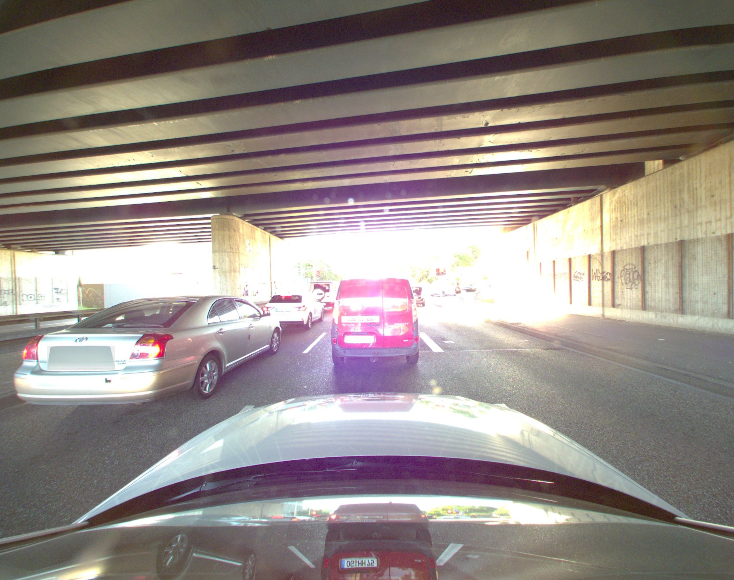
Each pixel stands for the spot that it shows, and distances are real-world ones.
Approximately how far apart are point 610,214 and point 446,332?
731 cm

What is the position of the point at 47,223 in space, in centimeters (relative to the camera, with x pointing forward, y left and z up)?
(1492, 1765, 346)

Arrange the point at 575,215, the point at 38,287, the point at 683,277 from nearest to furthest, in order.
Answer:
the point at 683,277 → the point at 575,215 → the point at 38,287

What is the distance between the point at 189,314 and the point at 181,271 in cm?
7101

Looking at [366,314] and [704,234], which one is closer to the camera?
[366,314]

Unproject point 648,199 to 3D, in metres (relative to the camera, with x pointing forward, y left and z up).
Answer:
(8.47, -8.53, 2.71)

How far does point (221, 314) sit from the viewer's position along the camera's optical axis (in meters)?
4.49

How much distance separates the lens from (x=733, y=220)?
6460 millimetres

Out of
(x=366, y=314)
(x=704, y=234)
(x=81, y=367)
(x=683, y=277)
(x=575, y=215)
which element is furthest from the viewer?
(x=575, y=215)

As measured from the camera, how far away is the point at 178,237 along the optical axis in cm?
1923

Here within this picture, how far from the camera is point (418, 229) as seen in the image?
18.7 metres

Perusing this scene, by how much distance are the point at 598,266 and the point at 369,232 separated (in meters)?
12.8

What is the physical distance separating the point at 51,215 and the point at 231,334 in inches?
739

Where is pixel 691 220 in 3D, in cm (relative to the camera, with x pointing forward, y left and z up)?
(732, -850, 178)

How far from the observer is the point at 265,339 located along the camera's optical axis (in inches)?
233

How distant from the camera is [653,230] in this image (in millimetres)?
8304

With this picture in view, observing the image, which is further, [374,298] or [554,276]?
[554,276]

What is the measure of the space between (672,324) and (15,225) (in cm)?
2984

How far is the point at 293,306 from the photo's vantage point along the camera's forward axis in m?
9.90

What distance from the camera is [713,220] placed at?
6839mm

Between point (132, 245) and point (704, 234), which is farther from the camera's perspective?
point (132, 245)

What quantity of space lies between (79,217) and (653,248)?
2499cm

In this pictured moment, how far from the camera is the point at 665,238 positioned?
799cm
